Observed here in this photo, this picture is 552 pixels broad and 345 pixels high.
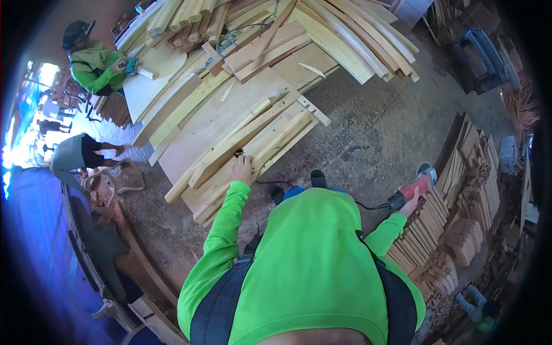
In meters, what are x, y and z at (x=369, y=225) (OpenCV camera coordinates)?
(0.896, 0.555, 1.441)

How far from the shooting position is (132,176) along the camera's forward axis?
1703mm

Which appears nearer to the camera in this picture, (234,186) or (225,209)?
(225,209)

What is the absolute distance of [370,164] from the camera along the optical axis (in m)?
1.364

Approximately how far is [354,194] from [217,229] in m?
1.278

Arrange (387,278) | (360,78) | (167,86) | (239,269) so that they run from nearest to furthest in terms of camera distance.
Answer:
(387,278)
(239,269)
(360,78)
(167,86)

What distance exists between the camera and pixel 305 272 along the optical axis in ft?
0.740

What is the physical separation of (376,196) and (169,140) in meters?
1.580

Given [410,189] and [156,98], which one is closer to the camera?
[410,189]

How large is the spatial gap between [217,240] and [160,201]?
1.683 metres

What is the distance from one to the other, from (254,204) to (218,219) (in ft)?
3.371

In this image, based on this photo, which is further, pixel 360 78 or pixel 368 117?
pixel 368 117

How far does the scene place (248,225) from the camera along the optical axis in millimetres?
1512

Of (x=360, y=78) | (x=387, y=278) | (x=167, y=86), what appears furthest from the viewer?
(x=167, y=86)

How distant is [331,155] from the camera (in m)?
1.425

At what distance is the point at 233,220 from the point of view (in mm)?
502

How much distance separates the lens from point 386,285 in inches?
7.03

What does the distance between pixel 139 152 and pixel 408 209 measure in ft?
8.098

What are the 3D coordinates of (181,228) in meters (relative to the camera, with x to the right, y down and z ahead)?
(-0.991, 0.656, 1.613)

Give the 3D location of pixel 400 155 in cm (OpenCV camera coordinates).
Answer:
(114.0, -9.7, 130.5)

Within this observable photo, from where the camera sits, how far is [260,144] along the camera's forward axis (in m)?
0.693

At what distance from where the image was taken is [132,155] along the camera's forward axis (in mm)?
1719

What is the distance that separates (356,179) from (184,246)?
185.2 centimetres
